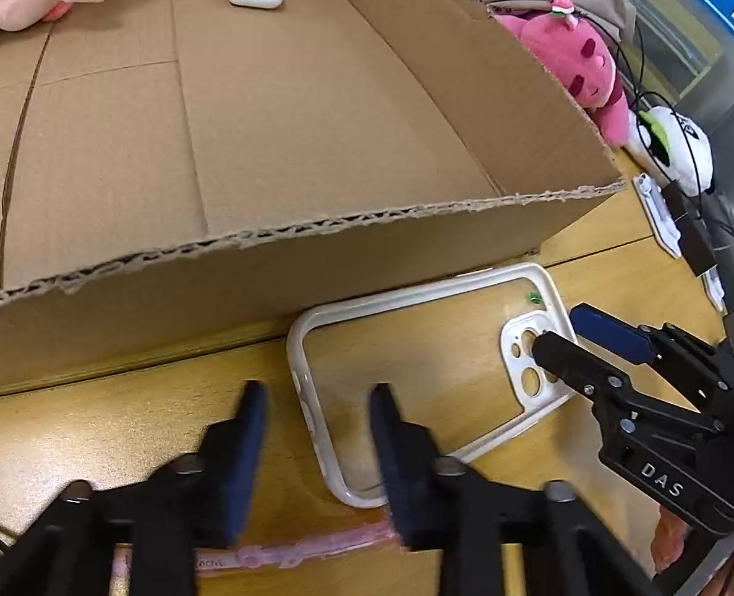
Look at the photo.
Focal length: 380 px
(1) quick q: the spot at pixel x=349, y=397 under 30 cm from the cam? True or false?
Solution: True
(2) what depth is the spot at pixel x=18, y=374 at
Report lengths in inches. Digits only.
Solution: 3.0
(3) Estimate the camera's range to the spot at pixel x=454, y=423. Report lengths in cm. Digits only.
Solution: 14.8
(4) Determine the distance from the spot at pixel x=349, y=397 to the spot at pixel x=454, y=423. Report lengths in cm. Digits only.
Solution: 4.7
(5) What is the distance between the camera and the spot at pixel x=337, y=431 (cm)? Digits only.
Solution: 12.9
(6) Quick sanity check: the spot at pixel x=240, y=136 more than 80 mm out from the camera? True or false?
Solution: True
